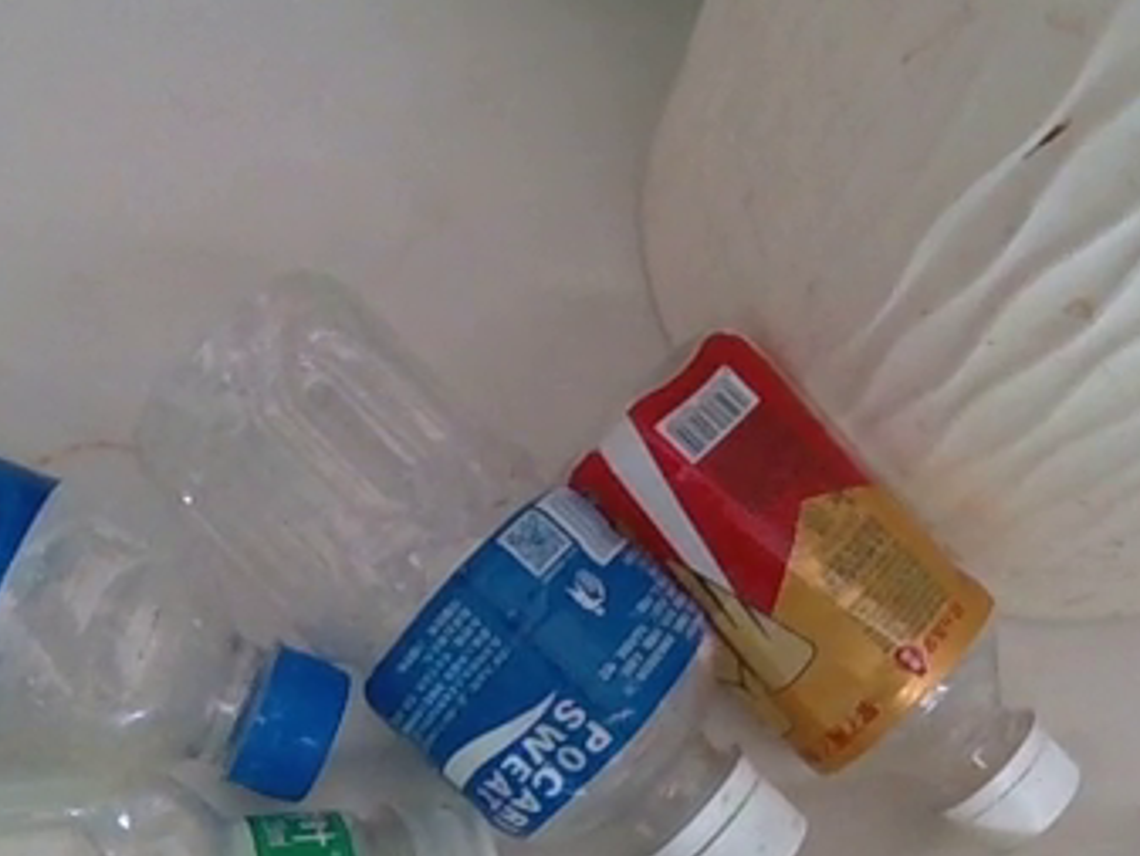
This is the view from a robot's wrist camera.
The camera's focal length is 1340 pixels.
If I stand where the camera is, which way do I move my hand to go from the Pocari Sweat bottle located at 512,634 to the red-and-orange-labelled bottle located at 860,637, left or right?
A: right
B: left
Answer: A
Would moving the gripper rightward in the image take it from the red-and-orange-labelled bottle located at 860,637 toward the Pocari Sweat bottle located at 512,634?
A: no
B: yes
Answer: A
